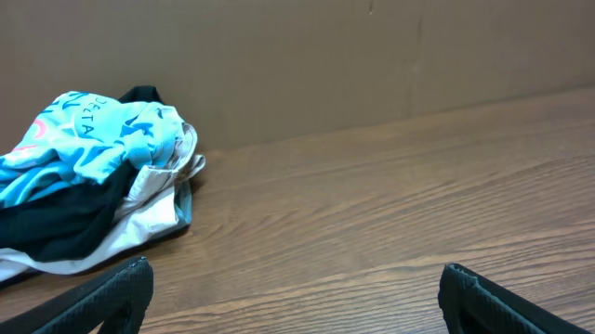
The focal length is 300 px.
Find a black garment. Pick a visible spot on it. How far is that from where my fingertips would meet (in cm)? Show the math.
Where the fingertips would meet: at (295, 274), depth ≈ 9.5 cm
Black garment: at (57, 226), depth ≈ 31.1 cm
Forward = object depth − fingertip depth = 31.1 − 9.5 = 21.6 cm
Right of the fingertips ≈ -25.1 cm
Down from the fingertips ≈ 2.8 cm
Total distance = √(forward² + right² + down²) = √(21.6² + (-25.1)² + 2.8²) = 33.2 cm
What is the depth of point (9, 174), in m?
0.317
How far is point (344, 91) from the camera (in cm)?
59.8
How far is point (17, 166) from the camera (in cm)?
31.4
